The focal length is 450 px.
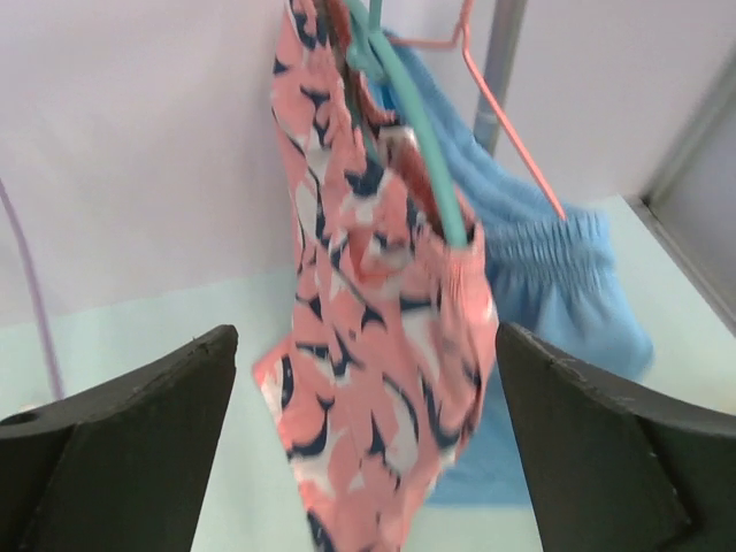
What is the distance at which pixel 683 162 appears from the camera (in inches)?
30.01

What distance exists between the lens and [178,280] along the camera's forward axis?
71.2cm

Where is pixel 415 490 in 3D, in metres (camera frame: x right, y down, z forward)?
(0.038, 0.182, 0.385)

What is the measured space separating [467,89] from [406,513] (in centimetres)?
48.4

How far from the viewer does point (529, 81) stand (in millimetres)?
591

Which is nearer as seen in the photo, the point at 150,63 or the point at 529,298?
the point at 529,298

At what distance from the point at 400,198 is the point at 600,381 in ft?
0.65

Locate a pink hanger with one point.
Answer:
(505, 114)

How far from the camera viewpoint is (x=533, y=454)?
0.12 m

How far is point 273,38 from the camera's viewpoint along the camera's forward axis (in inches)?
18.04

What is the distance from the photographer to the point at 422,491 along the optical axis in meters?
0.38

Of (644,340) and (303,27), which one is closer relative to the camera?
(644,340)

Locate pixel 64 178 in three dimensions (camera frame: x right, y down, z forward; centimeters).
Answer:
(-35.9, -11.8, 52.0)

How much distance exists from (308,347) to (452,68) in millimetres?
386

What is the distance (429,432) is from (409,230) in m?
0.16

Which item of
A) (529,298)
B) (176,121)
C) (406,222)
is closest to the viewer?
(406,222)

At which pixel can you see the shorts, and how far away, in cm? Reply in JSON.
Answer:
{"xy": [368, 378], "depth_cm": 45.0}

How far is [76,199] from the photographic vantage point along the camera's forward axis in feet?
1.79

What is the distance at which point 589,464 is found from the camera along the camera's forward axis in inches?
3.44
